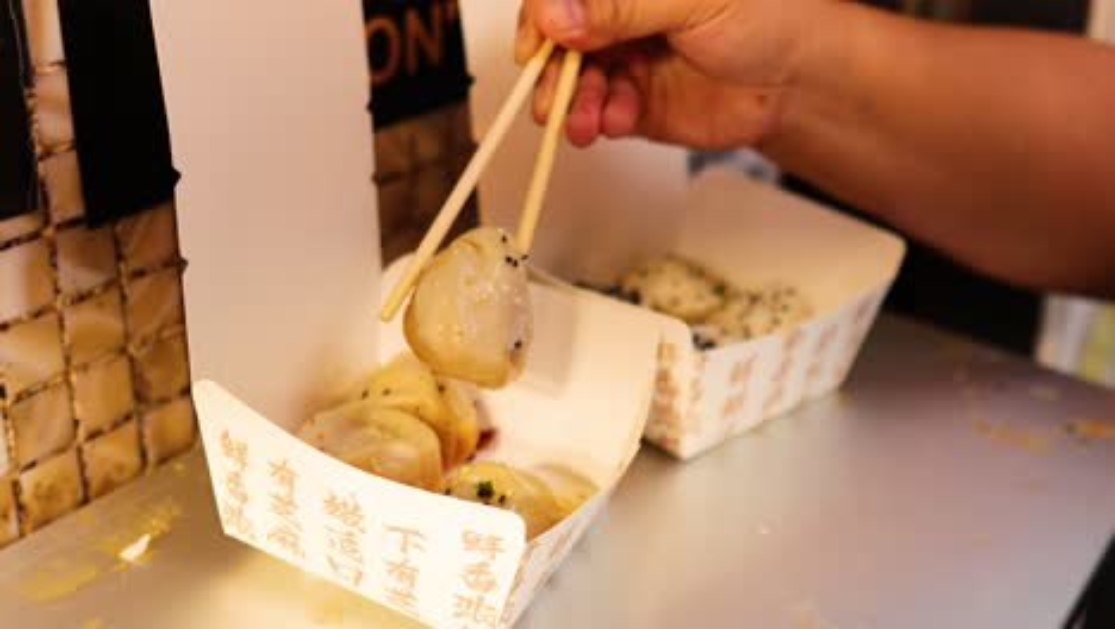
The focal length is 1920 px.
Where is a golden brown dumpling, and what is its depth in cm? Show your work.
Pixel: (472, 310)
Edges: (465, 380), (482, 229)
Span in the image = √((482 - 465)² + (380 - 229)²) = 152 px
Physical span ≈ 5.7 cm
Distance from the camera = focal length · physical span / span in the image = 1920 · 5.7 / 152 = 72.0 cm
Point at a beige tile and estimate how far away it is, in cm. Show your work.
Pixel: (51, 489)
Edges: (25, 522), (75, 451)
Span in the image = √((75 - 25)² + (522 - 451)²) = 87 px
Physical span ≈ 3.3 cm
Distance from the camera = focal length · physical span / span in the image = 1920 · 3.3 / 87 = 72.8 cm
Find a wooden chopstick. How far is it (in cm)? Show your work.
Pixel: (468, 182)
Edges: (384, 320), (551, 41)
Span in the image = √((551 - 384)² + (320 - 41)²) = 325 px
Physical span ≈ 12.5 cm
Distance from the camera = focal length · physical span / span in the image = 1920 · 12.5 / 325 = 73.8 cm
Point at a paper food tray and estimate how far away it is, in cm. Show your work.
Pixel: (763, 256)
Edges: (677, 456), (825, 208)
Span in the image = √((825 - 677)² + (456 - 208)²) = 289 px
Physical span ≈ 13.0 cm
Distance from the camera = focal length · physical span / span in the image = 1920 · 13.0 / 289 = 86.4 cm
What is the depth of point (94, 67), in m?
0.69
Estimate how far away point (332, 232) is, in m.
0.77
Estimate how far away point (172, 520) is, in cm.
74.3
